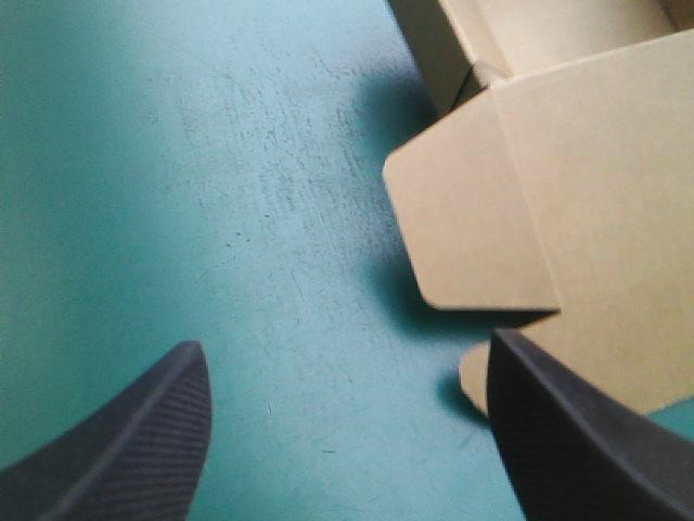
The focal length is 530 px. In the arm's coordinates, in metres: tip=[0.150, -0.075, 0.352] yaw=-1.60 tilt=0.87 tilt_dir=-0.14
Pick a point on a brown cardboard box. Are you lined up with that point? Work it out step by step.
Brown cardboard box: at (545, 198)
Going straight down, the gripper lands at: (298, 478)
Gap right in the image ≈ 0.136 m
Gap up in the image ≈ 0.135 m
Image right, in the arm's axes = (cos(yaw), sin(yaw)) = (cos(-1.60), sin(-1.60)) = (-0.029, -1.000)
Image up, in the arm's axes = (-sin(yaw), cos(yaw)) = (1.000, -0.029)
Move = gap right × image right + gap up × image up = 0.136 × (-0.029, -1.000) + 0.135 × (1.000, -0.029) = (0.131, -0.140) m
Target = tip + move = (0.150, -0.075) + (0.131, -0.140) = (0.281, -0.215) m
Length of the move = √(0.131² + (-0.140)²) = 0.192 m
Lined up (within 0.02 m)? 0.192 ≥ 0.02, so no
